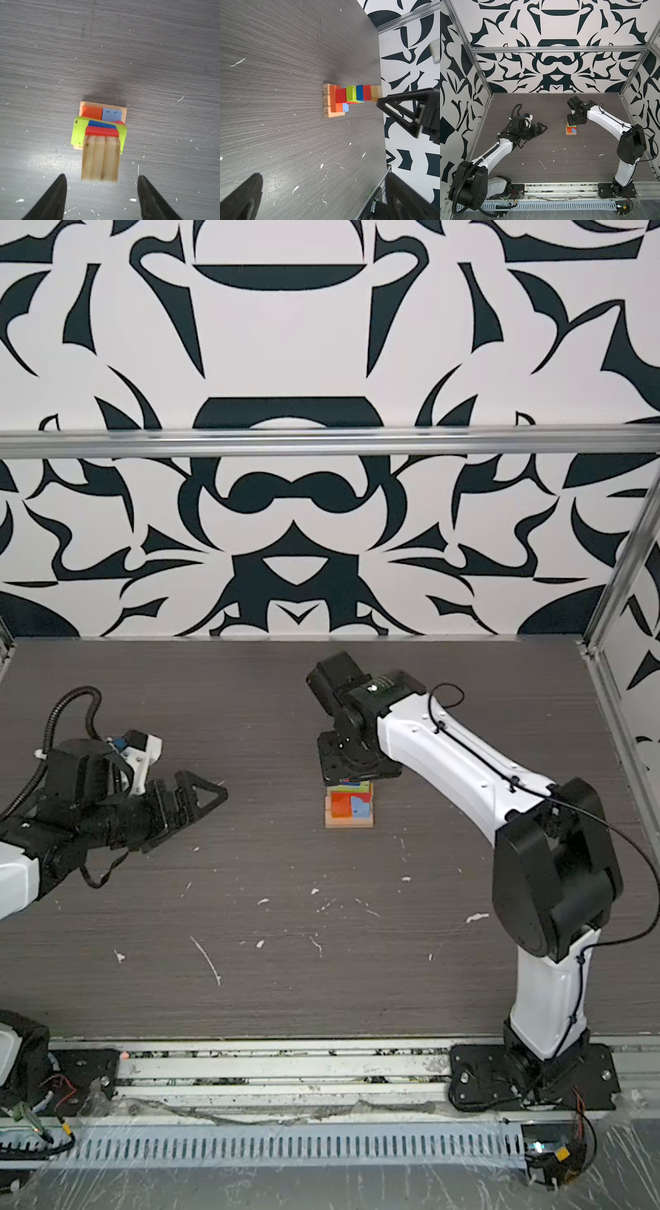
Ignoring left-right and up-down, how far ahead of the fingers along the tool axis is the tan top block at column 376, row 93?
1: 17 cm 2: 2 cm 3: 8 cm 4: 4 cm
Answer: 1: 17 cm
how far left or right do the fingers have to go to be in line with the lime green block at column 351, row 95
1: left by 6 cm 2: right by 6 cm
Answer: 2: right by 6 cm
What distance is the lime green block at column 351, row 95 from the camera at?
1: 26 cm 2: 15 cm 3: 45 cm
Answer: 1: 26 cm
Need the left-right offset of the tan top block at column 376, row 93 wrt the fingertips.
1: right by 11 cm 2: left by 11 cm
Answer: 1: right by 11 cm
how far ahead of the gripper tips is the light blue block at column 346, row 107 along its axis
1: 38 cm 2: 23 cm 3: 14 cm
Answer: 2: 23 cm
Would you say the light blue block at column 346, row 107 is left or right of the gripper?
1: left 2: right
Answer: 2: right
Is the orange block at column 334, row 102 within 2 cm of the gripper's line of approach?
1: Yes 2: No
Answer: 2: No
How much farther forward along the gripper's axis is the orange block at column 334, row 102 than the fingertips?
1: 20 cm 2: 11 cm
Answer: 1: 20 cm
